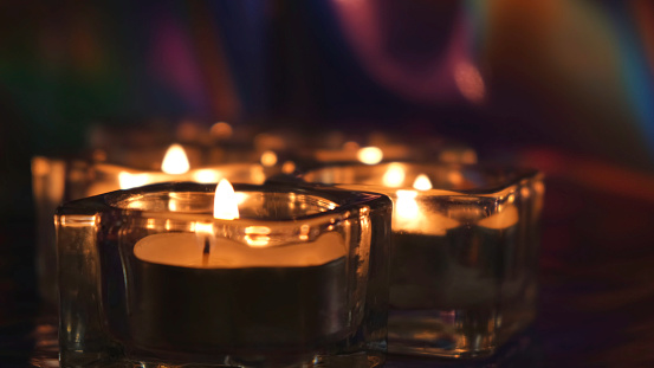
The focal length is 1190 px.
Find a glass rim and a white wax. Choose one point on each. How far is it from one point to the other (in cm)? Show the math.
Glass rim: at (299, 188), depth ≈ 23.3 cm
White wax: at (235, 252), depth ≈ 20.9 cm
Offset across the image ≈ 1.5 cm
Depth offset = 23.3 - 20.9 = 2.4 cm
Straight-line distance = √(offset across the image² + depth offset²) = √(1.5² + 2.4²) = 2.8 cm
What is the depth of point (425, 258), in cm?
23.7
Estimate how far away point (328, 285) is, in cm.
21.2
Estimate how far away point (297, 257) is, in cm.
20.9
